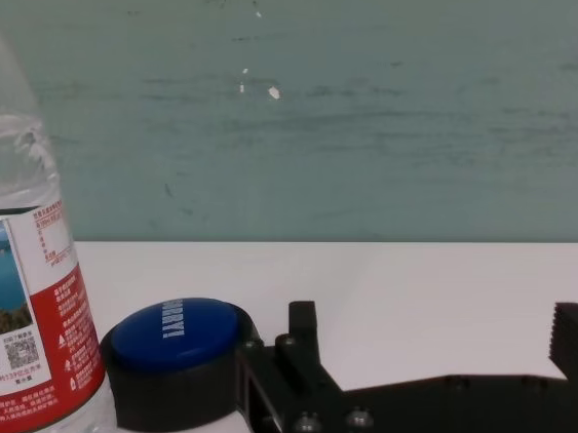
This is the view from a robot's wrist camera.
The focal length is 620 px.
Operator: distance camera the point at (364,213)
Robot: About 49.5 centimeters.
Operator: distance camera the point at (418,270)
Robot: About 43.9 centimeters.
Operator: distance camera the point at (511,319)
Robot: About 36.1 centimeters.
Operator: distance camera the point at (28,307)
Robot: About 22.8 centimeters.
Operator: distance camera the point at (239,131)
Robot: About 50.1 centimeters.
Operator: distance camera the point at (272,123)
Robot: About 49.1 centimeters.
